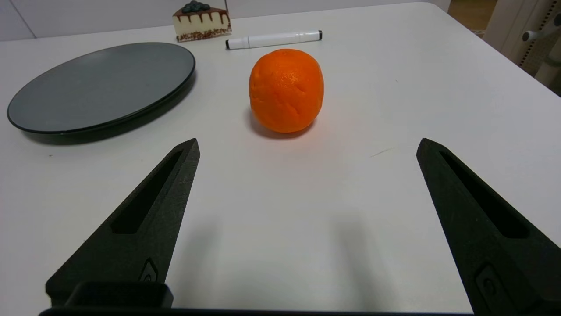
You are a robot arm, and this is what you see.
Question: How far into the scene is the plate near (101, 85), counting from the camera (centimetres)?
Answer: 39.1

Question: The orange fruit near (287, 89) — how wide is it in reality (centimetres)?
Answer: 7.0

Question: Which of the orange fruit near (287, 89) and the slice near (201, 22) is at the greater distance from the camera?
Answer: slice

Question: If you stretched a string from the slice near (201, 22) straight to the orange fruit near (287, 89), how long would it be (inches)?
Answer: 12.6

